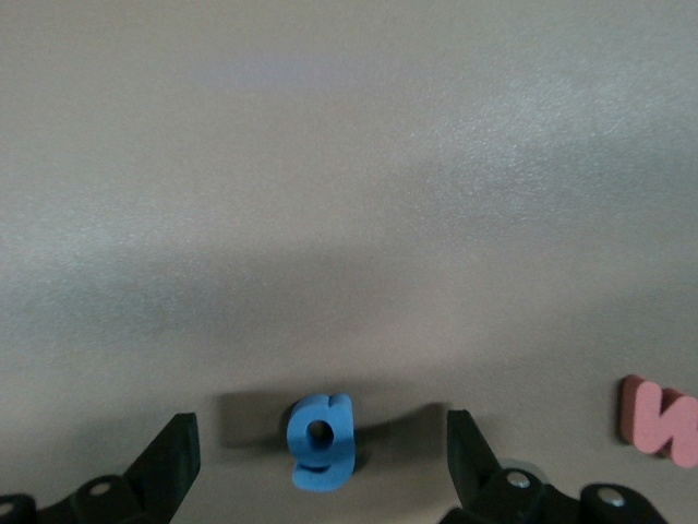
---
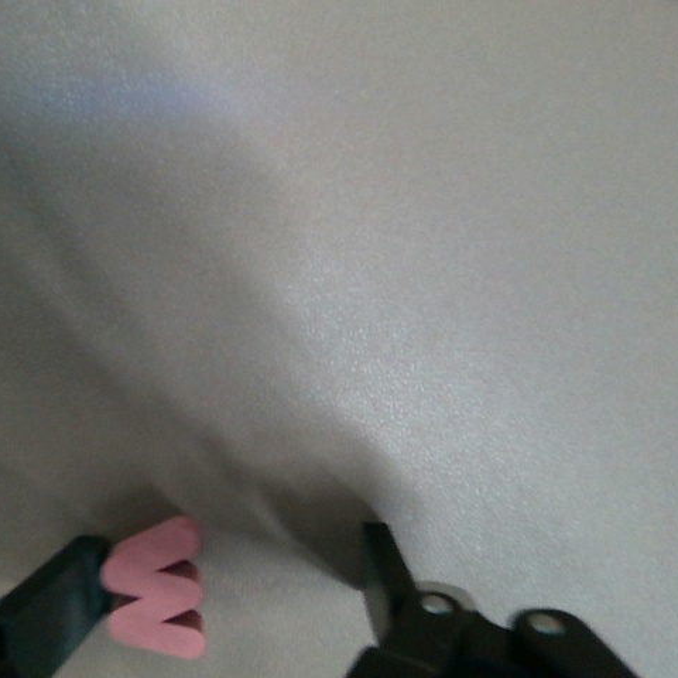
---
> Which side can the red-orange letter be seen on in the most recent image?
Left.
